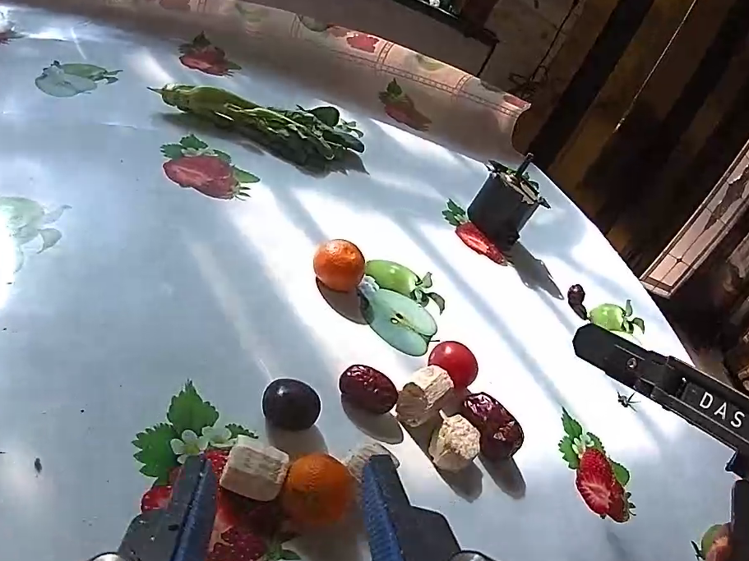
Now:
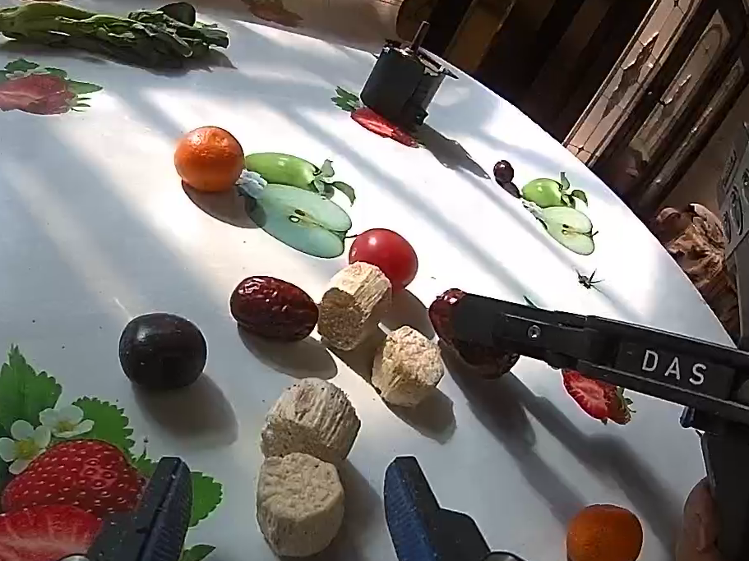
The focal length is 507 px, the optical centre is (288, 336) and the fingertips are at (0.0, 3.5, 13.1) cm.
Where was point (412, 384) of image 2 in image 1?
[455, 457]
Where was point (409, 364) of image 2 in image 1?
[456, 442]
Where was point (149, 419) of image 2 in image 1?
[274, 446]
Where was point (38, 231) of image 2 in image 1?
[207, 296]
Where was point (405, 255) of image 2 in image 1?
[469, 363]
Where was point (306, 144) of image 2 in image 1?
[415, 254]
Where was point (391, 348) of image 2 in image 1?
[445, 429]
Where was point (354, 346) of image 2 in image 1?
[419, 424]
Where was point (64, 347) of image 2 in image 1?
[223, 387]
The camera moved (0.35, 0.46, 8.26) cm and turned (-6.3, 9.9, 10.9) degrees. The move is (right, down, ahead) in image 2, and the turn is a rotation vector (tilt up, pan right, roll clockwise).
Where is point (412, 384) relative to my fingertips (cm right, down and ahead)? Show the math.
In image 1: (455, 457)
Lens distortion: too large to triangulate
Depth ≈ 18.4 cm
Right of the camera = (x − centre x) × depth / focal length = (412 − 288) × 18.4 / 507 = 4.5 cm
Down from the camera = (y − centre y) × depth / focal length = (384 − 336) × 18.4 / 507 = 1.7 cm
Offset = (right, down, depth) − fingertips = (4.5, 1.7, 18.4) − (0.0, 3.5, 13.1) = (4.5, -1.8, 5.3) cm
Between the fingers? no
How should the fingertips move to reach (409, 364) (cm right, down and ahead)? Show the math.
In image 1: (456, 442)
Lens distortion: too large to triangulate
Depth ≈ 18.6 cm
Right of the camera = (x − centre x) × depth / focal length = (409 − 288) × 18.6 / 507 = 4.4 cm
Down from the camera = (y − centre y) × depth / focal length = (364 − 336) × 18.6 / 507 = 1.0 cm
Offset = (right, down, depth) − fingertips = (4.4, 1.0, 18.6) − (0.0, 3.5, 13.1) = (4.4, -2.5, 5.5) cm
Between the fingers? no
